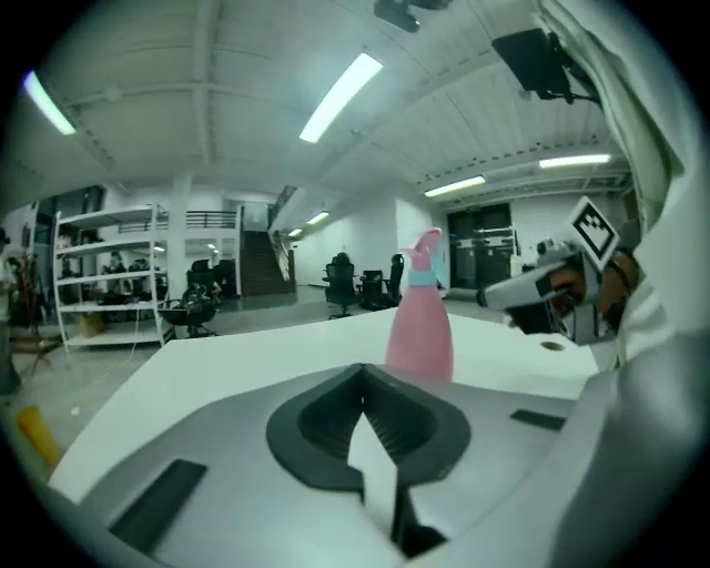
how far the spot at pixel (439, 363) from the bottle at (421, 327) 0.042 m
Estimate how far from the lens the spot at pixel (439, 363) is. 0.145 m
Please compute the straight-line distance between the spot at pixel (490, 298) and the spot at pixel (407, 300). 0.127 m
